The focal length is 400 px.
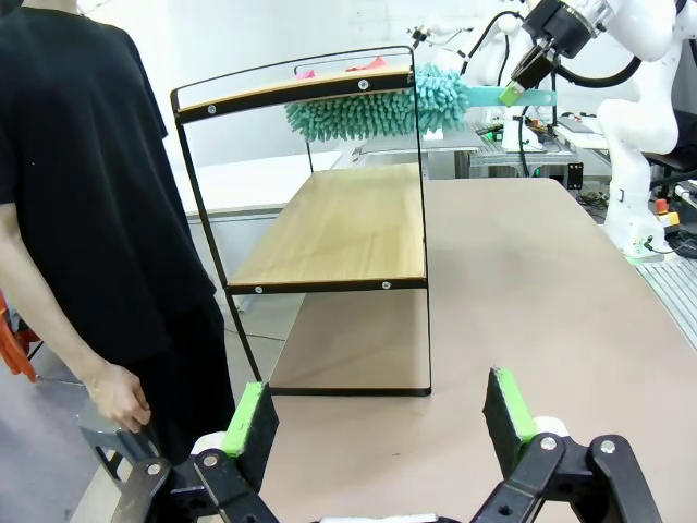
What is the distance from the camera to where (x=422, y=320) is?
1.826 feet

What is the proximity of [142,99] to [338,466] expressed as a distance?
0.66m

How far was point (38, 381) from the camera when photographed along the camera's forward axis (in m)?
1.72

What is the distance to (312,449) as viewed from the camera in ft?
1.27

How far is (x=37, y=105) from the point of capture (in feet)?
1.18

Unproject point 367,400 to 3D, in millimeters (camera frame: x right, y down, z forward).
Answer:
(19, 153, 438)

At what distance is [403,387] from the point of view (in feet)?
1.48

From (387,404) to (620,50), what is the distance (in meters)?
4.00

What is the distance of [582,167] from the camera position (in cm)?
176.3

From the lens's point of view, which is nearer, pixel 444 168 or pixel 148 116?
pixel 148 116

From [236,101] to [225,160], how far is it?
1.90 metres

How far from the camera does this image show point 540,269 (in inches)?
24.76

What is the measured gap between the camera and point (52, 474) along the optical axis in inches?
46.57

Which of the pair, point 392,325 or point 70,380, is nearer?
point 392,325

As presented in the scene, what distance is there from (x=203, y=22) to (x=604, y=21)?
208.8cm

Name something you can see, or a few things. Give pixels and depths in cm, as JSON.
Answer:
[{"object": "duster", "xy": [365, 107], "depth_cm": 54.4}]

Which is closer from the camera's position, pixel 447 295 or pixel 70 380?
pixel 447 295

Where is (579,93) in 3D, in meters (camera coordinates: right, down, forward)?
(2.101, -1.600, 2.949)
